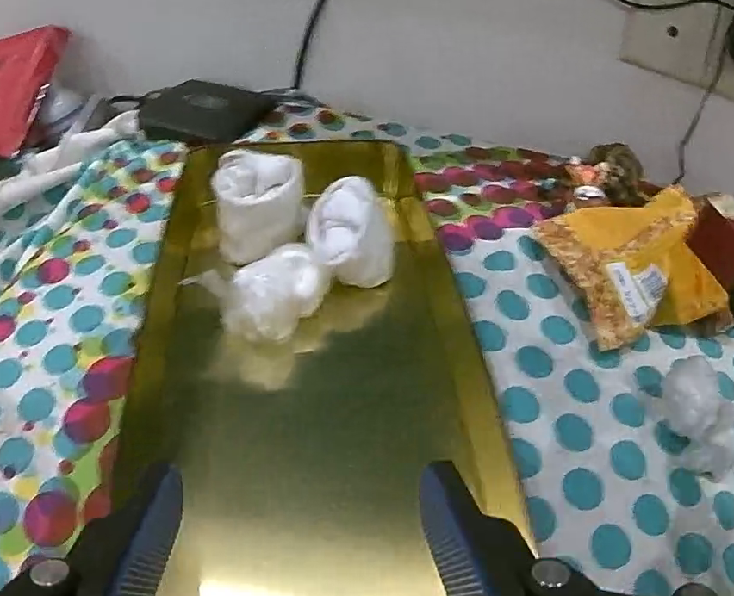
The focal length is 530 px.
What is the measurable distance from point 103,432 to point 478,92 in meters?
0.43

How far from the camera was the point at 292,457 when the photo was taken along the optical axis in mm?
243

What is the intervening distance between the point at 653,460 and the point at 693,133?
1.148ft

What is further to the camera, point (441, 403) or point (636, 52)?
point (636, 52)

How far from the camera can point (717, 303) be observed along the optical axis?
306 mm

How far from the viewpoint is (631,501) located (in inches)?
9.39

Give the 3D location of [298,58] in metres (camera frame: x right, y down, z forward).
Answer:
(-0.063, -0.242, 0.490)

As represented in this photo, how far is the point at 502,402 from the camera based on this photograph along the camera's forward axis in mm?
282

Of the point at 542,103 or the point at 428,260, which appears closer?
the point at 428,260

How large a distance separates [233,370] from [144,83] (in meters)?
0.43

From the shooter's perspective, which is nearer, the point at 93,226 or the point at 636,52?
the point at 93,226

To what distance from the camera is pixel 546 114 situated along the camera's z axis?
473 millimetres

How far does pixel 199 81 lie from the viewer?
1.685 feet

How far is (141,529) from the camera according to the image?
0.08m

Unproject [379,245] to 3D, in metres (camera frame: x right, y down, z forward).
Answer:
(0.008, -0.031, 0.315)

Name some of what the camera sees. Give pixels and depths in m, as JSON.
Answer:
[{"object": "gold tray", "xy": [308, 465], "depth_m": 0.241}, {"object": "black box", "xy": [205, 108], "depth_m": 0.468}, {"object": "yellow packet", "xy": [627, 267], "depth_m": 0.321}]

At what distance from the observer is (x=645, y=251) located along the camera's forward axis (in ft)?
1.05

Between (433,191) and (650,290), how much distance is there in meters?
0.19
